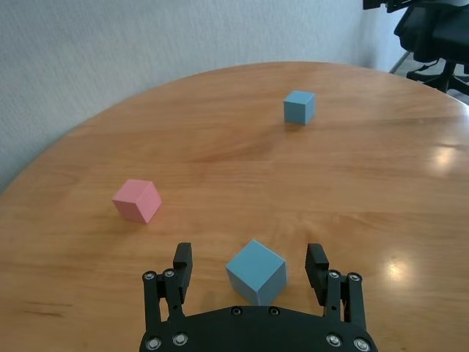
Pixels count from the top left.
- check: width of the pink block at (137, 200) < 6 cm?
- yes
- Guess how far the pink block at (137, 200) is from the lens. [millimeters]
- about 269 mm
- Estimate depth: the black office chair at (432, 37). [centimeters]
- about 131.8 cm
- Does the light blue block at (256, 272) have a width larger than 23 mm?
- yes
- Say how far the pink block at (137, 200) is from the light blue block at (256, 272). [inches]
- about 5.4 in
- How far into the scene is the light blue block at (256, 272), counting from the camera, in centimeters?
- about 19.1 cm
